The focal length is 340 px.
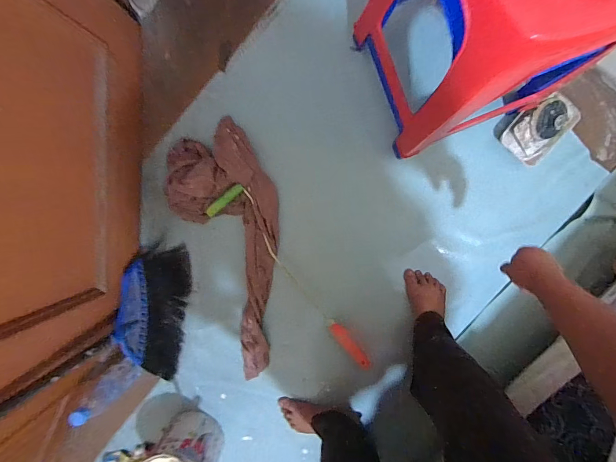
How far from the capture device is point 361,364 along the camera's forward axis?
0.939m

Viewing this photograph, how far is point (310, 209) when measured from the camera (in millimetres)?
944

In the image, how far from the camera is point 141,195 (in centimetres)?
90.7

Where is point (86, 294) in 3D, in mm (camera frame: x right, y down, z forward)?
(-481, 137, 737)

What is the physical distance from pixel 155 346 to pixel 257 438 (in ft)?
1.366

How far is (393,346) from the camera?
0.958m

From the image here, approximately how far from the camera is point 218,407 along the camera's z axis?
99.7cm

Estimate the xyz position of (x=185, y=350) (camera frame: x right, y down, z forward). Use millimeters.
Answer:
(-349, 341, 963)

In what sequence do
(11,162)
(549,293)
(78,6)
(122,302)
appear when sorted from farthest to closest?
(122,302)
(78,6)
(11,162)
(549,293)

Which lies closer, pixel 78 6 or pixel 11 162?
pixel 11 162

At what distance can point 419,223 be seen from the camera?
93.1 cm

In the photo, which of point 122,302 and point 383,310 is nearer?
point 122,302

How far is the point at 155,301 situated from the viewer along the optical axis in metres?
0.924

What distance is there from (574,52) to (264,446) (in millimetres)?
1158

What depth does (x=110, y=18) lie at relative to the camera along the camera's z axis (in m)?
0.747

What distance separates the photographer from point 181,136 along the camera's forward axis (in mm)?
900

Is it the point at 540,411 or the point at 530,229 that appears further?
the point at 530,229

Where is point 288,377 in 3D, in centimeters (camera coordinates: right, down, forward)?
(-5.5, 42.0, 97.2)

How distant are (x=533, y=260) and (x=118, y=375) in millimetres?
986

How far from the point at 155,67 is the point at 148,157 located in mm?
235

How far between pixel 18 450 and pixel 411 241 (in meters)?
1.024

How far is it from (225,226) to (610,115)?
103.9cm

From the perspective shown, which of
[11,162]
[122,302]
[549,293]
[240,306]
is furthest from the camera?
[240,306]
